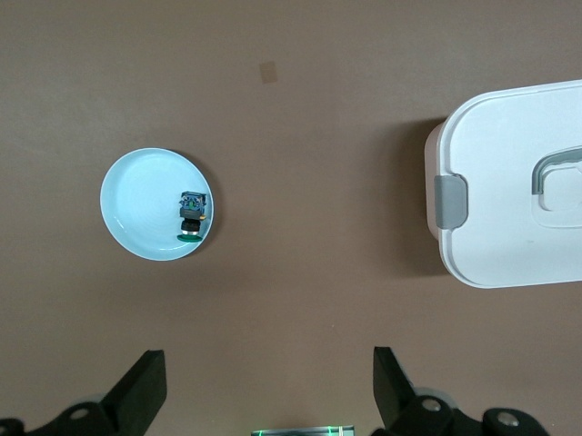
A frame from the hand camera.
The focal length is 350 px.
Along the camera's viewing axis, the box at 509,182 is 406 millimeters out.
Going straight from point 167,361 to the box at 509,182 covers 623 millimeters.
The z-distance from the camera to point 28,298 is 634 millimeters.
